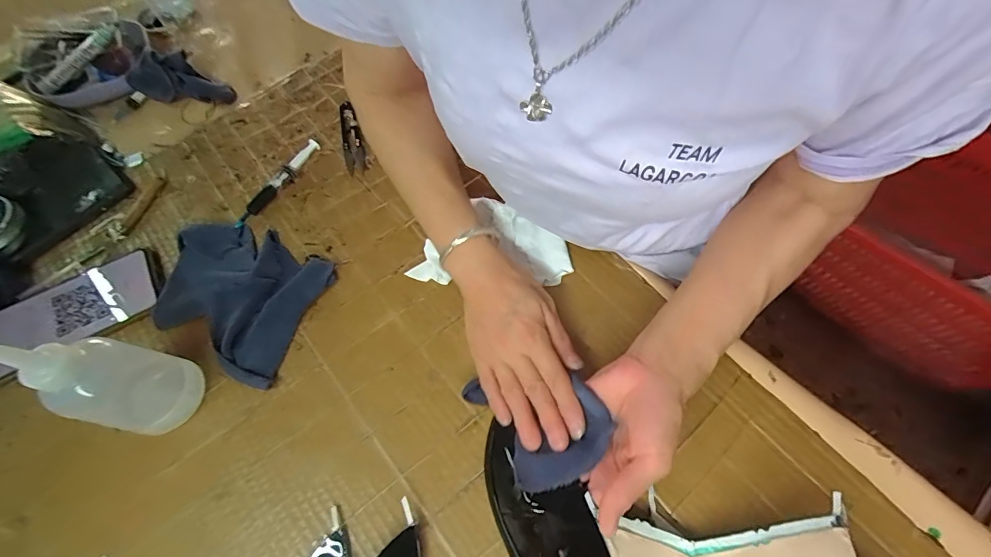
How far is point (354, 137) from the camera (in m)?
0.493
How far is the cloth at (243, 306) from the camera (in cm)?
40.9
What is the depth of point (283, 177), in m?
0.457
